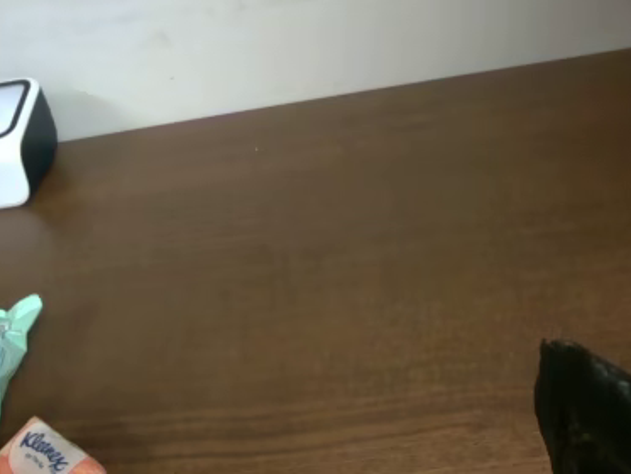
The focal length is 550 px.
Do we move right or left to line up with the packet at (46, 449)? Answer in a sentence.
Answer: I'd say left.
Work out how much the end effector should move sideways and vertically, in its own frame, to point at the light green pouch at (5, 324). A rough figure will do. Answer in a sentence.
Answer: Move 16 centimeters left and 17 centimeters down.
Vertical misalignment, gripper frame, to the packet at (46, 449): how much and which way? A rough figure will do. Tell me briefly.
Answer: Target offset 15 centimeters down.
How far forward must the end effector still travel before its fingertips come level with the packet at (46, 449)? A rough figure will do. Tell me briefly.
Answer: The packet at (46, 449): 10 centimeters.
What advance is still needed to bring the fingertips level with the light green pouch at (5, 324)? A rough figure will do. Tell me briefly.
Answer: Approximately 21 centimeters.
